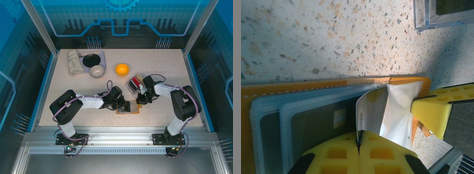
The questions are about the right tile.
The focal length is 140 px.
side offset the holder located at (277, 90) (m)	left 0.038
